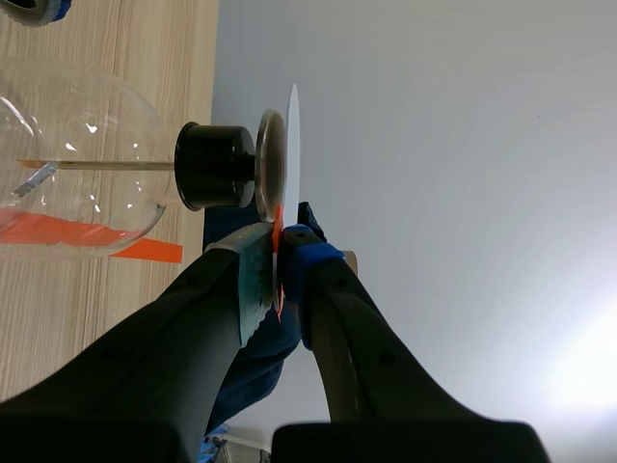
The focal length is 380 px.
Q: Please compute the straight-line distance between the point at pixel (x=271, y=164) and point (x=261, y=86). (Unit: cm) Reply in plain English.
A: It's about 78.1 centimetres.
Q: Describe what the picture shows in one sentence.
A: A dark two-fingered gripper holds a thin object with a white blade-like end beside a round black item, with a clear rounded container and an orange strip on a light wood-grain surface and a pale grey wall alongside.
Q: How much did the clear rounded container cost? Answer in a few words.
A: Can't tell from the photo.
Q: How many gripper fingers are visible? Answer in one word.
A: Two
